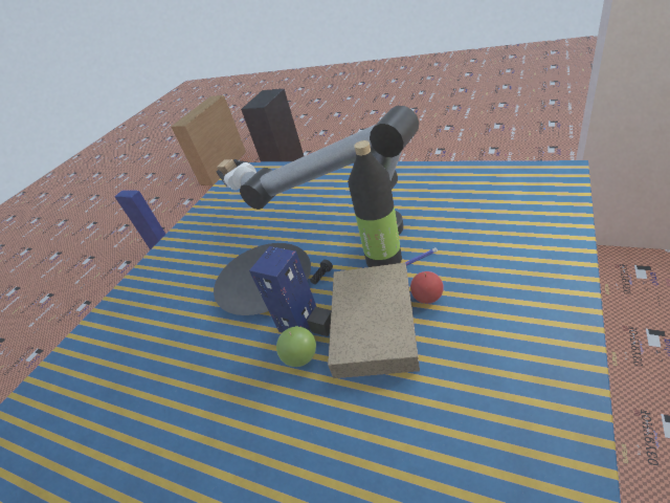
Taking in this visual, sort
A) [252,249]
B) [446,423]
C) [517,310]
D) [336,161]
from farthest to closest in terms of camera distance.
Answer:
[252,249] → [336,161] → [517,310] → [446,423]

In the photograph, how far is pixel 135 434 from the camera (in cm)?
79.5

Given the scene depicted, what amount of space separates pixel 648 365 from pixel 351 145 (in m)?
1.512

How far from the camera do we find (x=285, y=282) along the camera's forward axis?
30.97 inches

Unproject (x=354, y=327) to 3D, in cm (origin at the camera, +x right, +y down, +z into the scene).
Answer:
(3.8, 15.0, 81.5)

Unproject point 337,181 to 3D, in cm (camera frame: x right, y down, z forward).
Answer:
(0.8, -22.5, 133.6)

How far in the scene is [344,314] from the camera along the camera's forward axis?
84.4 cm

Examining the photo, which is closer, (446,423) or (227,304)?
(446,423)

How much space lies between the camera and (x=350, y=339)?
31.33 inches

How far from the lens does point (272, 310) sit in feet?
2.806

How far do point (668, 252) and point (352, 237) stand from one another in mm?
1768

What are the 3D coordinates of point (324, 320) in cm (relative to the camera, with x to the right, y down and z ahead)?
(-2.3, 14.2, 85.5)

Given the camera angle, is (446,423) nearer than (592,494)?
No

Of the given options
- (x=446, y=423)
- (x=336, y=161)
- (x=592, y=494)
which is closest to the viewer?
(x=592, y=494)

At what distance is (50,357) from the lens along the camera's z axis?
100.8 cm

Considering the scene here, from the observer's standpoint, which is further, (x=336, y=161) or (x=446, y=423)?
(x=336, y=161)

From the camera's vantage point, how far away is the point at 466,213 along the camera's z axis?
1076 mm

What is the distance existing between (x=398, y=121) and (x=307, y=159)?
24.2 centimetres

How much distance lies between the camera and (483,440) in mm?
650

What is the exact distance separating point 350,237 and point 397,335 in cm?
39.1

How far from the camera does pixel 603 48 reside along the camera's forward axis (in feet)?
5.047

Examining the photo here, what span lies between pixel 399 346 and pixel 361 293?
158 millimetres

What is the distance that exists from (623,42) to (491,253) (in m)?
1.170
